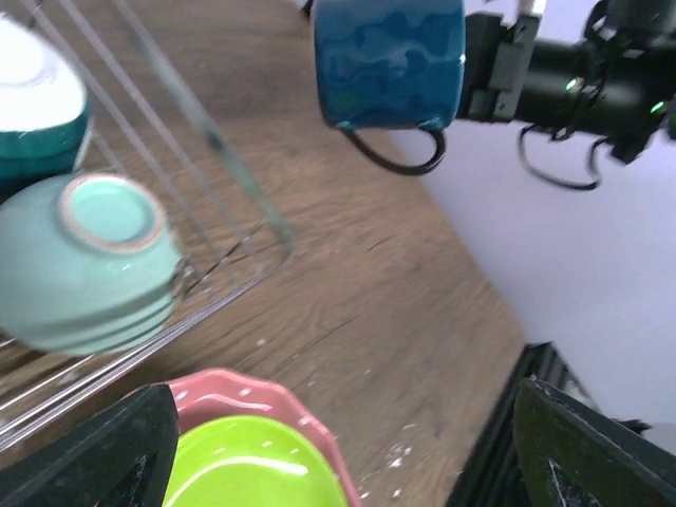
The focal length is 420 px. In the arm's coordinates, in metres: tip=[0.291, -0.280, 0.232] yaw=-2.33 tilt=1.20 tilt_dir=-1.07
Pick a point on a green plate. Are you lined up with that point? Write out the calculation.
Green plate: pixel (238, 459)
Going straight down, the gripper lands at: (106, 506)
Gap right in the picture ≈ 0.059 m
Gap up in the picture ≈ 0.025 m
Picture right, in the arm's axes = (cos(yaw), sin(yaw)) = (cos(-2.33), sin(-2.33)) = (-0.688, -0.725)
Picture up, in the arm's axes = (-sin(yaw), cos(yaw)) = (0.725, -0.688)
Move = gap right × picture right + gap up × picture up = 0.059 × (-0.688, -0.725) + 0.025 × (0.725, -0.688) = (-0.022, -0.060) m
Goal = tip + move = (0.291, -0.280) + (-0.022, -0.060) = (0.269, -0.340) m
Distance to move = √((-0.022)² + (-0.060)²) = 0.064 m
Lined up (within 0.02 m)? 0.064 ≥ 0.02, so no
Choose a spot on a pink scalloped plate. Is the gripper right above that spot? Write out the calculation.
Pink scalloped plate: pixel (207, 395)
Going straight down, the gripper lands at: (106, 506)
Gap right in the picture ≈ 0.033 m
Gap up in the picture ≈ 0.061 m
Picture right, in the arm's axes = (cos(yaw), sin(yaw)) = (cos(-2.33), sin(-2.33)) = (-0.688, -0.725)
Picture up, in the arm's axes = (-sin(yaw), cos(yaw)) = (0.725, -0.688)
Move = gap right × picture right + gap up × picture up = 0.033 × (-0.688, -0.725) + 0.061 × (0.725, -0.688) = (0.022, -0.066) m
Goal = tip + move = (0.291, -0.280) + (0.022, -0.066) = (0.313, -0.346) m
Distance to move = √(0.022² + (-0.066)²) = 0.070 m
Lined up (within 0.02 m)? 0.070 ≥ 0.02, so no
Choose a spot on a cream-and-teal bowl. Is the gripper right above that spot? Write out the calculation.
Cream-and-teal bowl: pixel (92, 264)
Going straight down, the gripper lands at: (106, 506)
Gap right in the picture ≈ -0.058 m
Gap up in the picture ≈ 0.098 m
Picture right, in the arm's axes = (cos(yaw), sin(yaw)) = (cos(-2.33), sin(-2.33)) = (-0.688, -0.725)
Picture up, in the arm's axes = (-sin(yaw), cos(yaw)) = (0.725, -0.688)
Move = gap right × picture right + gap up × picture up = -0.058 × (-0.688, -0.725) + 0.098 × (0.725, -0.688) = (0.111, -0.025) m
Goal = tip + move = (0.291, -0.280) + (0.111, -0.025) = (0.402, -0.305) m
Distance to move = √(0.111² + (-0.025)²) = 0.114 m
Lined up (within 0.02 m)? 0.114 ≥ 0.02, so no
